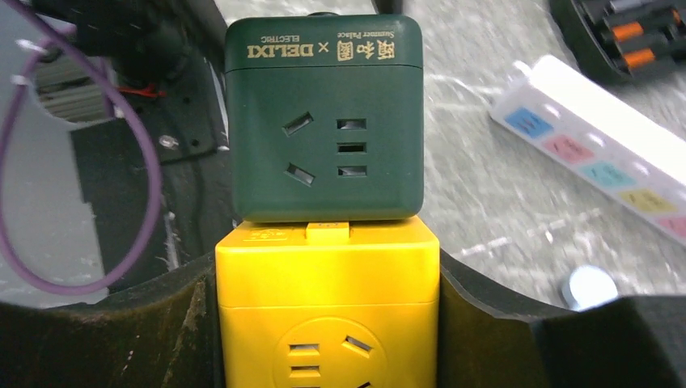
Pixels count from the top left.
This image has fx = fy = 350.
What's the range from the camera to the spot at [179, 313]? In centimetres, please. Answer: about 7.3 centimetres
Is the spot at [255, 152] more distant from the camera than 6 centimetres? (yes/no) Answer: yes
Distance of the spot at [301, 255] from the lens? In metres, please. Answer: about 0.088 metres
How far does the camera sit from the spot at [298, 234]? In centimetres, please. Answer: about 9.8 centimetres
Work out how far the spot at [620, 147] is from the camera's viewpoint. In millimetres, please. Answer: about 270 millimetres
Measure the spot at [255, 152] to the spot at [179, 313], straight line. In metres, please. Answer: about 0.044 metres
